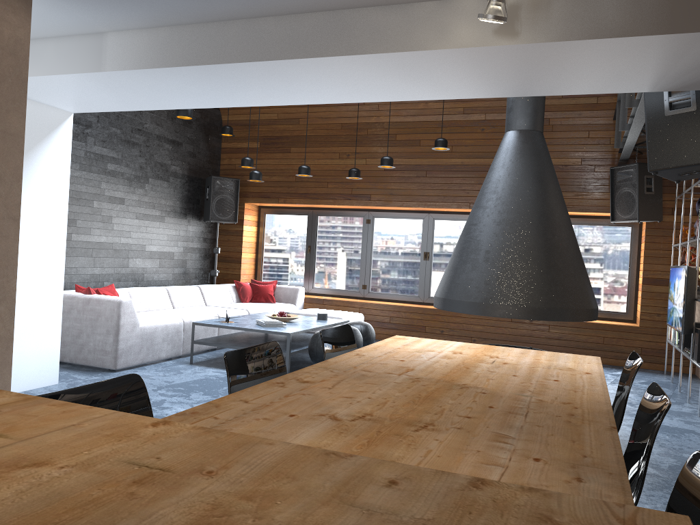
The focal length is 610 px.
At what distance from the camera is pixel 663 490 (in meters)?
3.38

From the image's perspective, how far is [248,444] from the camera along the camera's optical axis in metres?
0.85

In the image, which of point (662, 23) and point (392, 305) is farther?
point (392, 305)

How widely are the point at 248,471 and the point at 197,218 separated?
29.5ft

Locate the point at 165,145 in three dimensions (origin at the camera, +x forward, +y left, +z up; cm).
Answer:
(859, 262, 163)

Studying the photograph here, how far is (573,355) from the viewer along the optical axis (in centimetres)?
336

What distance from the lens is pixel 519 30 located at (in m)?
2.86

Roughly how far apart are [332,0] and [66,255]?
208 inches

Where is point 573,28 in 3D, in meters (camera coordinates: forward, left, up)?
(2.77, -1.02, 1.06)

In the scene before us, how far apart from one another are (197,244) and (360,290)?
2.64 m

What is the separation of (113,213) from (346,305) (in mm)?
3502

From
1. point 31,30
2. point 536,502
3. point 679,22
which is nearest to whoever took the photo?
point 536,502

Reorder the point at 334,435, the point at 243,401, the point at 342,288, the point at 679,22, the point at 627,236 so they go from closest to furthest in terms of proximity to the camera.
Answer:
the point at 334,435 < the point at 243,401 < the point at 679,22 < the point at 627,236 < the point at 342,288

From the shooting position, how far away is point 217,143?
32.1 feet

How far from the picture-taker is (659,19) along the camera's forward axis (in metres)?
2.65

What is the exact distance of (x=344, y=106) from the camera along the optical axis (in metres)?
9.05

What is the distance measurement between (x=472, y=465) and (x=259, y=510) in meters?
0.91

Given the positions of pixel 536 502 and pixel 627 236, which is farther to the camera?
pixel 627 236

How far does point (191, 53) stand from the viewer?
11.5 ft

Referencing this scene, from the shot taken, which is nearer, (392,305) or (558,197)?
(558,197)

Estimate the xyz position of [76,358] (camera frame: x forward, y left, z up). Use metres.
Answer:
(5.74, 2.59, -0.92)

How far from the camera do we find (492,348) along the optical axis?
347 centimetres

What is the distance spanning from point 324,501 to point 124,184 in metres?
7.88
